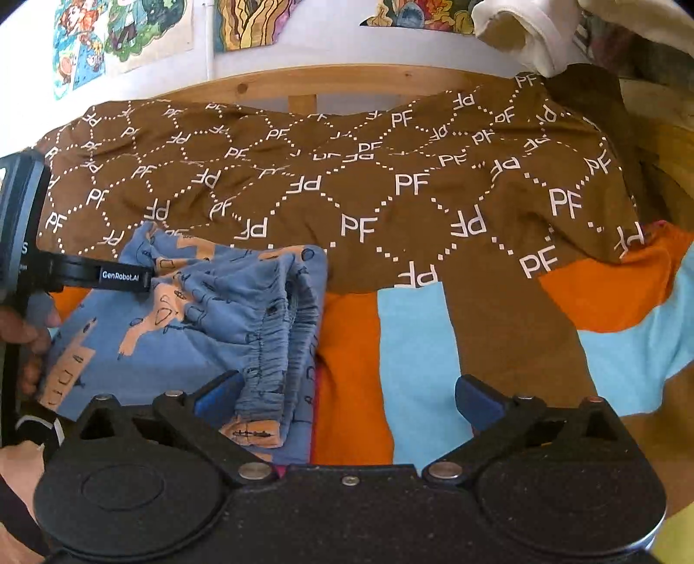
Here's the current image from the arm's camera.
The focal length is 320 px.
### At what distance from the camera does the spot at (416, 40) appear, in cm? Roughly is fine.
45 cm

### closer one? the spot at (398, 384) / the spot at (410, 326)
the spot at (398, 384)

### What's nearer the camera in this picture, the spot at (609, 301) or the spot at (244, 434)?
the spot at (244, 434)

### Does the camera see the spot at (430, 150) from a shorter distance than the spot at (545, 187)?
no

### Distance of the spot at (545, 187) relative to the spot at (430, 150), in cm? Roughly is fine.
17 cm

